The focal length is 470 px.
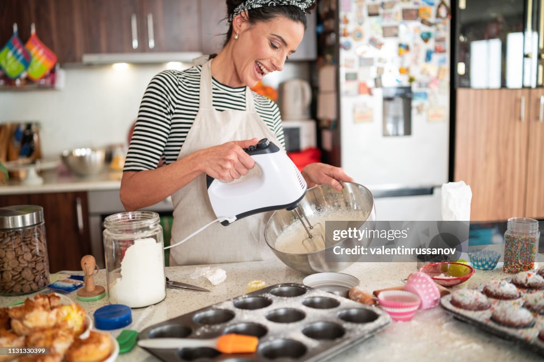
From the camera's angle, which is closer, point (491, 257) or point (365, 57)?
point (491, 257)

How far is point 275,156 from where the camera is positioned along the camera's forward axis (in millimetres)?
1050

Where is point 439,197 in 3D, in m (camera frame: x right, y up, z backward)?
(0.99, -0.10, -2.80)

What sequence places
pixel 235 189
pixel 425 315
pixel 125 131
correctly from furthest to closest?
pixel 125 131 > pixel 235 189 > pixel 425 315

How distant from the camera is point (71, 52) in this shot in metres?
2.75

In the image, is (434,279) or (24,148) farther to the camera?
(24,148)

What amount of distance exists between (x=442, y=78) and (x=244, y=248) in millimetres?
1821

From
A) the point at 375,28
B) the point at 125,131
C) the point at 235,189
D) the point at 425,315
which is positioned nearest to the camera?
the point at 425,315

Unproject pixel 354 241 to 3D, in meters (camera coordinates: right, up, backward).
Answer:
(0.18, -0.14, -1.06)

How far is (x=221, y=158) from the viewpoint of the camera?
3.63ft

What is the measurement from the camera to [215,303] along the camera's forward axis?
39.1 inches

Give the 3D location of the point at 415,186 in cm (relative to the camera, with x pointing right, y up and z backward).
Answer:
(84, -3, -279)

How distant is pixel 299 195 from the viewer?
109 centimetres

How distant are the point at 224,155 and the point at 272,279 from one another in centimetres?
32

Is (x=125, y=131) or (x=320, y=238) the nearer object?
(x=320, y=238)

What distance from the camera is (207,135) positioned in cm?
143

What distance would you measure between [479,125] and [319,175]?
1823mm

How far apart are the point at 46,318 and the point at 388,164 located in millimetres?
2252

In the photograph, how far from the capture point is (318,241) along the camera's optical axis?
1.26m

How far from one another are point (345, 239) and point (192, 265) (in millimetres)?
536

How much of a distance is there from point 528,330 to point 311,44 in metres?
2.43

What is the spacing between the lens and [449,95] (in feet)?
9.03

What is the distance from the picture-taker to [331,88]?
2.79 metres
